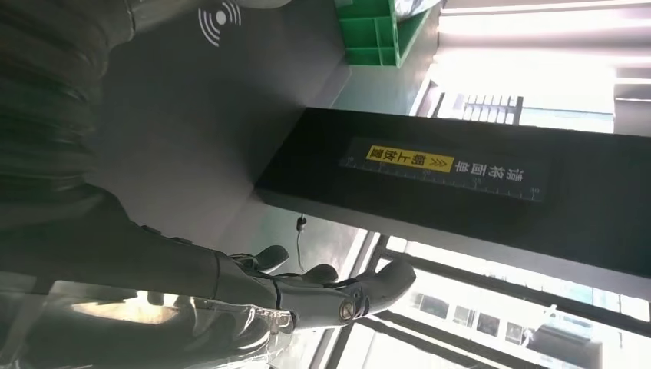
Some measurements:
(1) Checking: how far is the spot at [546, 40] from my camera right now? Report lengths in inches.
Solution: Looks like 124.6 inches.
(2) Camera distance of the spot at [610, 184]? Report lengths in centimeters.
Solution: Approximately 27.5 centimeters.
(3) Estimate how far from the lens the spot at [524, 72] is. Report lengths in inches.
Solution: That's 134.8 inches.
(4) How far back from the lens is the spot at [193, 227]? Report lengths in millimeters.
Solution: Its depth is about 321 millimeters.
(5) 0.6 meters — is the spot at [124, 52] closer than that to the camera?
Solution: Yes
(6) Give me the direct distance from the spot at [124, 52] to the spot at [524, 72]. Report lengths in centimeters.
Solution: I'd say 404.8 centimeters.
